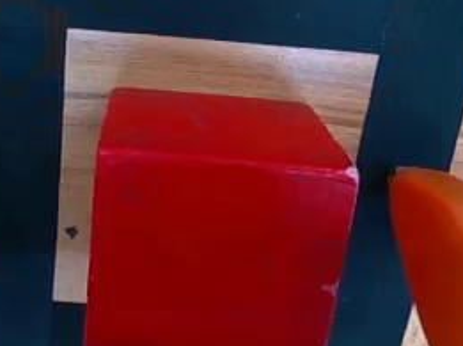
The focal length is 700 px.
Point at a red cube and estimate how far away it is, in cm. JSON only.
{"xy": [224, 199], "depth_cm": 10.5}
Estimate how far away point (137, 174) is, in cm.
10.6
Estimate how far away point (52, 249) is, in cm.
15.5
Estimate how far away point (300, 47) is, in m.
0.14
